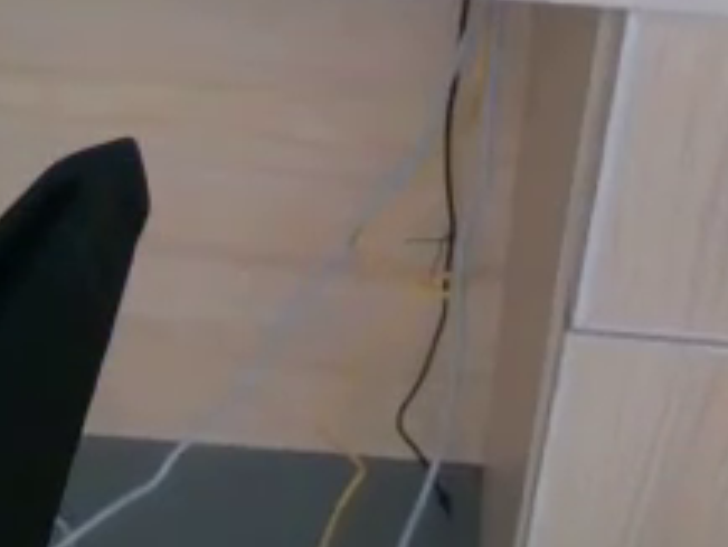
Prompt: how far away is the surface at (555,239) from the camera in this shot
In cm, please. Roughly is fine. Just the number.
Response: 39

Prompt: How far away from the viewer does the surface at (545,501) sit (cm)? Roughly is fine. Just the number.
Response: 47

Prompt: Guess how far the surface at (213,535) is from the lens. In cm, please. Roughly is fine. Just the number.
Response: 125

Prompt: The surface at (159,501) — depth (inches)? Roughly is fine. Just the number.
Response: 50

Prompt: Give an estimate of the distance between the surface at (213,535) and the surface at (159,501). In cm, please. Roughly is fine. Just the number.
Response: 7

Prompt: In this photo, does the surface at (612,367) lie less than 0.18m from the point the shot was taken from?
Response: no

